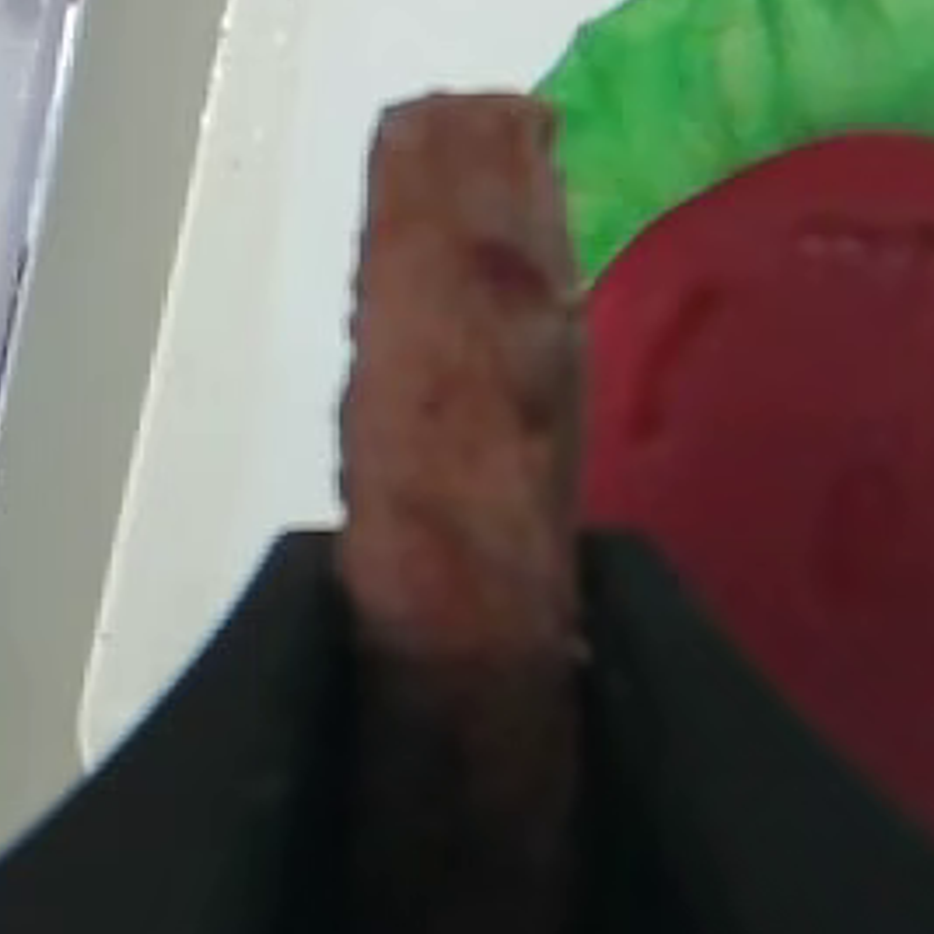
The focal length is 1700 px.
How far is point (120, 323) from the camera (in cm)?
27.8
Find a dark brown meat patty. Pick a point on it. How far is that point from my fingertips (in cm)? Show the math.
Where the fingertips would meet: at (458, 642), depth ≈ 12.2 cm
Dark brown meat patty: at (463, 348), depth ≈ 10.5 cm
Ahead = object depth - fingertip depth = 10.5 - 12.2 = -1.7 cm
Right of the fingertips ≈ 0.0 cm
Down from the fingertips ≈ -2.2 cm
Distance = √(ahead² + right² + down²) = √((-1.7)² + 0.0² + (-2.2)²) = 2.8 cm
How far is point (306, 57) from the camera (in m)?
0.26
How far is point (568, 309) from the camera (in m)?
0.11
